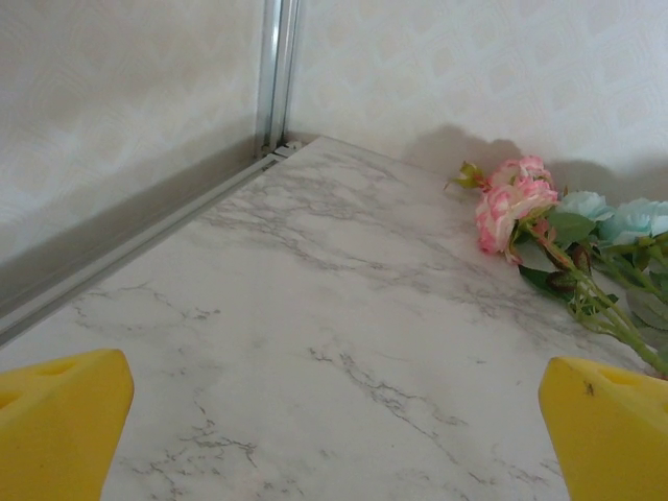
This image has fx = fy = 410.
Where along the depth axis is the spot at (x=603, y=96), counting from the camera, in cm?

39.4 cm

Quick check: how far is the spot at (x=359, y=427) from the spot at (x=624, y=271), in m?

0.298 m

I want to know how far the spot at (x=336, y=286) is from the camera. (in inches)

11.8 in

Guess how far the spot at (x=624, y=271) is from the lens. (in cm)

36.2 cm

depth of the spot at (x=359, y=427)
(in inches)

8.4 in

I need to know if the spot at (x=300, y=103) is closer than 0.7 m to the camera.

yes

